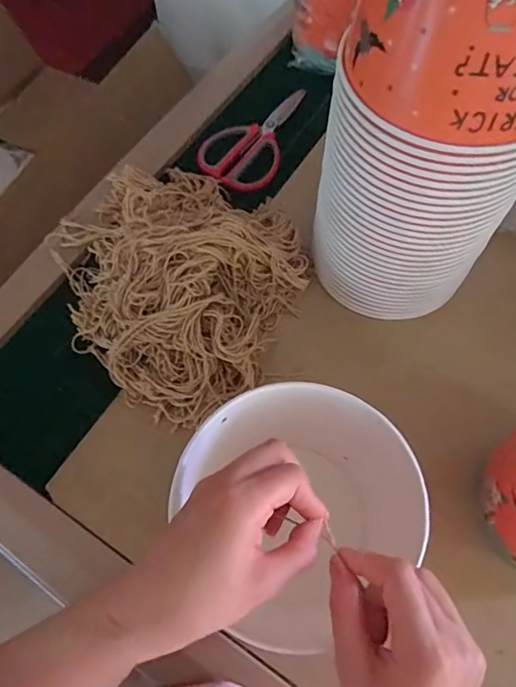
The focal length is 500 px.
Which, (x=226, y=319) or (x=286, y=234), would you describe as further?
(x=286, y=234)

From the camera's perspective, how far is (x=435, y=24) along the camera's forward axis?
0.887 feet

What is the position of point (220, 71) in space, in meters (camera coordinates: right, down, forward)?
(-0.051, -0.370, 0.681)

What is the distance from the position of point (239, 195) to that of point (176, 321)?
0.210m

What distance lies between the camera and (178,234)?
47.3 cm

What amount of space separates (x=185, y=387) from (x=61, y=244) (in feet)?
0.785

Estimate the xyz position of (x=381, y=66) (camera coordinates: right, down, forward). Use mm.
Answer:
(76, -171, 309)

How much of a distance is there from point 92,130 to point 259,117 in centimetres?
32.3

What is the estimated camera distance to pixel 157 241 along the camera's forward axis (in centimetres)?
47.7

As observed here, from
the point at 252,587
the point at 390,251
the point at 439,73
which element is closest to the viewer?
the point at 252,587

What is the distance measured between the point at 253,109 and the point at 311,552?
56.6 centimetres

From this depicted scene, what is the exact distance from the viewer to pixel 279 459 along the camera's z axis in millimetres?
292

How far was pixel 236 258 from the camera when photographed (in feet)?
1.588

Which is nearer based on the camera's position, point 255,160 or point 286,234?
point 286,234

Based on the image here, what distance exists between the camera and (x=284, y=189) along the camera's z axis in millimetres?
595

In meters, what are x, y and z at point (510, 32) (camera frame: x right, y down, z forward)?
(0.131, -0.161, 0.260)

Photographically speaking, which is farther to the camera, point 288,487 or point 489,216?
point 489,216

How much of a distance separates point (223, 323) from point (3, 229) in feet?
1.571

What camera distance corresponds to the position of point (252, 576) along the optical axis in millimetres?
258

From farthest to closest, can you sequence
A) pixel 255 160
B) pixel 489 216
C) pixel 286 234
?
pixel 255 160, pixel 286 234, pixel 489 216

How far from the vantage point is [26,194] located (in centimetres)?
76.9

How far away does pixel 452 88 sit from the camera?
0.290 meters

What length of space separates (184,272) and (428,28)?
0.272 metres
